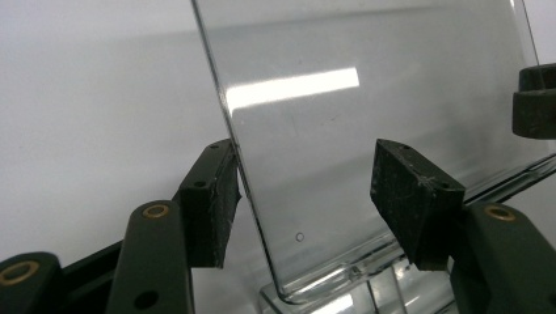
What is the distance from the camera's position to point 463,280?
2.61 inches

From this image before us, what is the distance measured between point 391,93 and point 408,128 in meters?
0.025

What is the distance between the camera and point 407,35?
0.190 metres

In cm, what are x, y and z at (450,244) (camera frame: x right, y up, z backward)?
(4.4, -2.2, -7.3)

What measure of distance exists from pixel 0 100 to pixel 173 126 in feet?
0.208

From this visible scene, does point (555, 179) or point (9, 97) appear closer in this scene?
point (9, 97)

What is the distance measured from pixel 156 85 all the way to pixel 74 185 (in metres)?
0.054

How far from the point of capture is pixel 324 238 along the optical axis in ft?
0.499

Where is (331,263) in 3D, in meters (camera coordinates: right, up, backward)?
(0.028, -0.057, -0.151)

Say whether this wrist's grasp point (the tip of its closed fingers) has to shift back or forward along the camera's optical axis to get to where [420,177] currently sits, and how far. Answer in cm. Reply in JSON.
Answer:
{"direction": "back", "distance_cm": 3.5}

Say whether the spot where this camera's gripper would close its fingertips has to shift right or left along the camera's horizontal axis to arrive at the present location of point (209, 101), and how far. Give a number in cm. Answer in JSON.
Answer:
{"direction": "left", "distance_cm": 4.3}

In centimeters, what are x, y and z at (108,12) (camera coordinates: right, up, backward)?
(-7.6, 6.5, -12.6)

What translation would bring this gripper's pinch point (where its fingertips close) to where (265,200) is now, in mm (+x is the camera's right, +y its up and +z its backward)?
(-16, -20, -31)

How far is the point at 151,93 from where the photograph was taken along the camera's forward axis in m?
0.129

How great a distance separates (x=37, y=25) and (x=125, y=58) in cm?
3.4

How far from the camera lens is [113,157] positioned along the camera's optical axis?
0.398ft

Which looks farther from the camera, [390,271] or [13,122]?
[390,271]

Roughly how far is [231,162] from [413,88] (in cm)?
14.7

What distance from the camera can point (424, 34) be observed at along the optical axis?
0.196 metres

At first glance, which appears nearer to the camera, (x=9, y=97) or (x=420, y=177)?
(x=420, y=177)

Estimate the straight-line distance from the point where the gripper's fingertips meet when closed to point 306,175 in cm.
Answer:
4.2

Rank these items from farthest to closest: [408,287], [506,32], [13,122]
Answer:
1. [506,32]
2. [408,287]
3. [13,122]

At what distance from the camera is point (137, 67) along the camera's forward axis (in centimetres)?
12.8

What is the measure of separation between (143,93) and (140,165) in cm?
3.3

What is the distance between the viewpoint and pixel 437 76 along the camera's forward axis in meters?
0.196

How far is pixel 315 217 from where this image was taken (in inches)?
5.98

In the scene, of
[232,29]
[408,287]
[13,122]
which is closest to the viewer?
[13,122]
